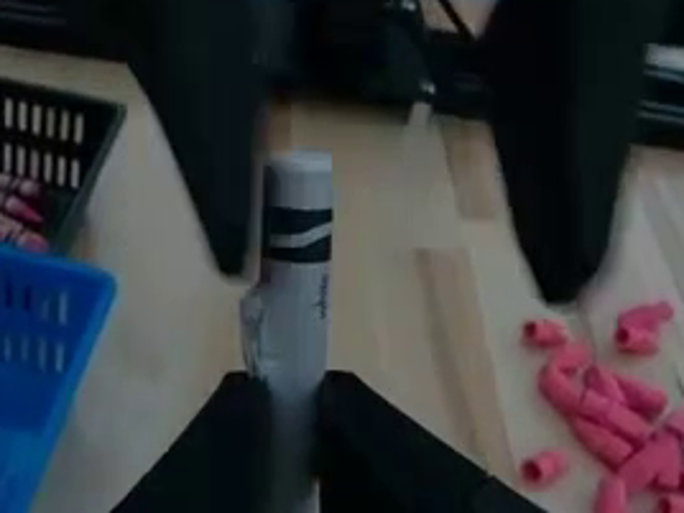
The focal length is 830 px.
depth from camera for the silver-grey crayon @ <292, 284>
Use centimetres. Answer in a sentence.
The range from the camera to the silver-grey crayon @ <292, 284> is 9.9 cm.

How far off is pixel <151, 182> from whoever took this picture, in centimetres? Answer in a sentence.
The distance from the camera to pixel <151, 182> is 42.4 cm.

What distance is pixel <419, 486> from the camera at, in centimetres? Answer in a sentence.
Pixel <419, 486> appears at a camera distance of 7.5 cm.

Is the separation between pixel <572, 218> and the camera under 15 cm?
yes

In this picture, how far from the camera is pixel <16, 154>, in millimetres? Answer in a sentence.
The range from the camera to pixel <16, 154> is 385 mm.

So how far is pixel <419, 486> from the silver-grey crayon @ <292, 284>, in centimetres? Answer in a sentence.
Measured in 3D, the distance from pixel <419, 486> to the silver-grey crayon @ <292, 284> is 3.2 cm.

